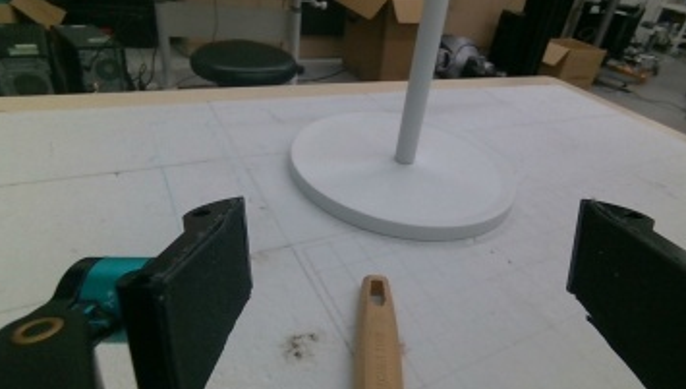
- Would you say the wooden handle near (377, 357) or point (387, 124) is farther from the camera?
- Point (387, 124)
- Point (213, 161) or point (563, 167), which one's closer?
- Point (213, 161)
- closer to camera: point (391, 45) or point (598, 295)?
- Point (598, 295)
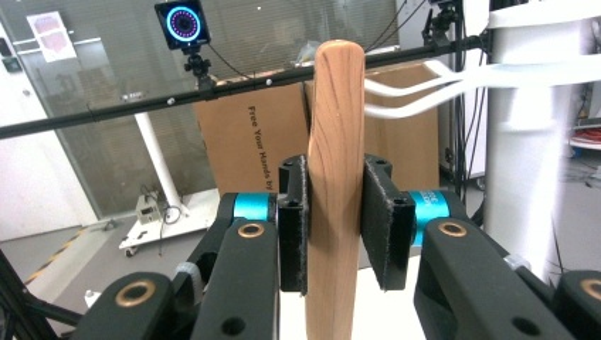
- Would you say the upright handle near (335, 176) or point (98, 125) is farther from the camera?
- Point (98, 125)
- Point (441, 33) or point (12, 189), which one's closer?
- Point (441, 33)
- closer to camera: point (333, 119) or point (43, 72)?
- Point (333, 119)
